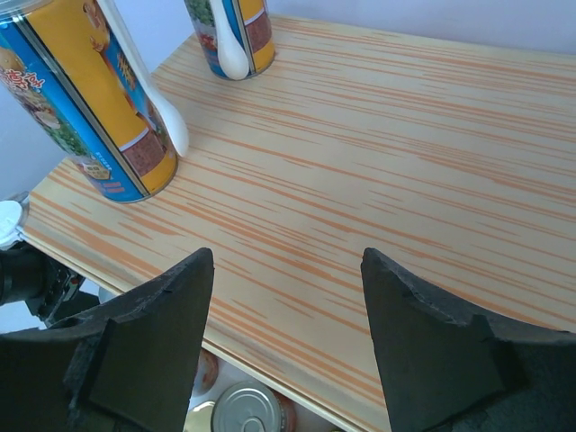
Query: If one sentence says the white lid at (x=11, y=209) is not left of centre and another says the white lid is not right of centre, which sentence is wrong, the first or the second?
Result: the first
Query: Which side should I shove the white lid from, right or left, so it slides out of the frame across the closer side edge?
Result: right
